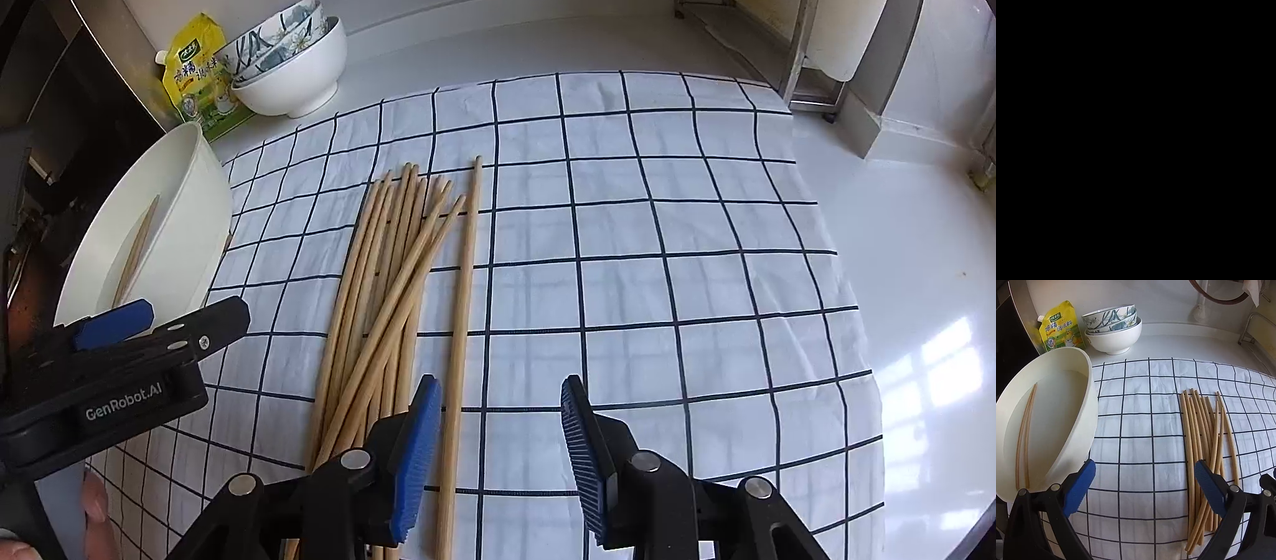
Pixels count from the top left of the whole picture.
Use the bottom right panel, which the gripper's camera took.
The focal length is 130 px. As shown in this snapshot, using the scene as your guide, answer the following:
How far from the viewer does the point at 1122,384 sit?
24.0 centimetres

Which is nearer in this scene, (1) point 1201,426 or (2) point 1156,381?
(1) point 1201,426

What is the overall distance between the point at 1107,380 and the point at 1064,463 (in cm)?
18.2

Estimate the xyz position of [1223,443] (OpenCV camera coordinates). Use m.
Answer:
(0.136, 0.036, 0.172)

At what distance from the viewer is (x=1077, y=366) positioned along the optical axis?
23.1 centimetres

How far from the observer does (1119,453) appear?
18.3cm

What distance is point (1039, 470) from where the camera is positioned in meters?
0.154

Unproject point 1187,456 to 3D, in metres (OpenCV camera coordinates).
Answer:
(0.072, 0.051, 0.170)

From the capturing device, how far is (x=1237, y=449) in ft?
0.537

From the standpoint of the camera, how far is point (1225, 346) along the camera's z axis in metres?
0.308

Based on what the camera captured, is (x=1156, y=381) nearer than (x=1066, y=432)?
No

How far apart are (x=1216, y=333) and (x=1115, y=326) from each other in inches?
13.52

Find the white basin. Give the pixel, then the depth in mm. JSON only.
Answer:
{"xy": [1090, 409], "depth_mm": 149}

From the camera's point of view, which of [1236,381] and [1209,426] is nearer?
[1209,426]

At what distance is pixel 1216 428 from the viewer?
17.5cm

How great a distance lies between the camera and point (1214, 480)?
0.236 ft

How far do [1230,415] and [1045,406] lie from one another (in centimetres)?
34.7

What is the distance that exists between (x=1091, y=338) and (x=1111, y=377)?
0.102 meters
